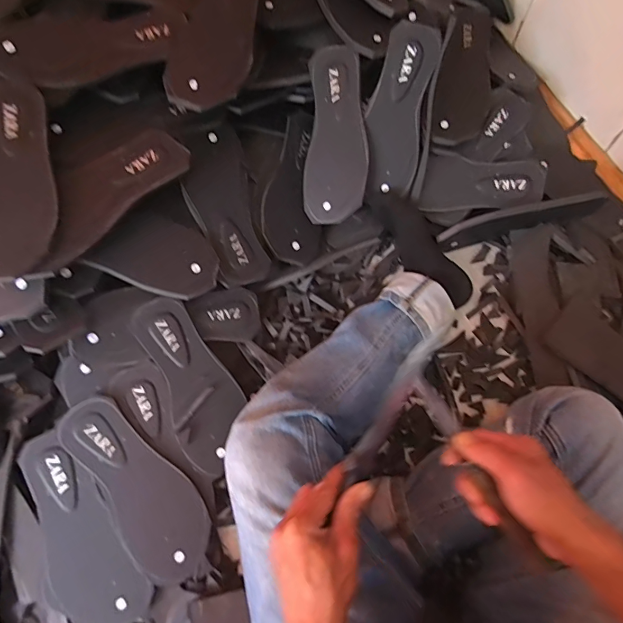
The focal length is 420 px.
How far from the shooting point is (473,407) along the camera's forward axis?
619 millimetres

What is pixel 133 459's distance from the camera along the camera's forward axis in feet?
1.74

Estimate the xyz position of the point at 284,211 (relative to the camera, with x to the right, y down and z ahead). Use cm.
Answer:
(-4.4, -16.1, 66.8)

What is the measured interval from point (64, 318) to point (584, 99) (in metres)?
0.89

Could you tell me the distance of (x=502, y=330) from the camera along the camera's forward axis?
0.67 meters

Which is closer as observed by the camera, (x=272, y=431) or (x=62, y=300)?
(x=272, y=431)

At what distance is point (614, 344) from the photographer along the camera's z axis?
1.997ft

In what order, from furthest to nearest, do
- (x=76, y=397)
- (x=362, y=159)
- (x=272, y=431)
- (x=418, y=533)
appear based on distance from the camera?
(x=362, y=159) → (x=76, y=397) → (x=418, y=533) → (x=272, y=431)

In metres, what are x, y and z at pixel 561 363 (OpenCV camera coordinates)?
(0.358, 0.075, 0.594)

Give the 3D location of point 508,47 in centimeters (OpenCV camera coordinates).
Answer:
(39.3, -52.7, 82.8)

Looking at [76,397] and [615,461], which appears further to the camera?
[76,397]

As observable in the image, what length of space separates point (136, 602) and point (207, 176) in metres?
0.57

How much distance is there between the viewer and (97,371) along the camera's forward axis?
554mm

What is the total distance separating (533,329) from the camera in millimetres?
618

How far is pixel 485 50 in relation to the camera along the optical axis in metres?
0.68

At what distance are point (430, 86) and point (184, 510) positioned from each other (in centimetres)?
68.4

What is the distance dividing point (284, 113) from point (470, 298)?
431 millimetres

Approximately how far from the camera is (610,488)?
1.491 ft

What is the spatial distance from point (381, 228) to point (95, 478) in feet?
1.82

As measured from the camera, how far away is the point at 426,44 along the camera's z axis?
591mm

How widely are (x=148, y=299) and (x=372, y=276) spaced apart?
34.8cm

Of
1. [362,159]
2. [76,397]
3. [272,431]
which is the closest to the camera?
[272,431]

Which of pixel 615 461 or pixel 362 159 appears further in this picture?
pixel 362 159
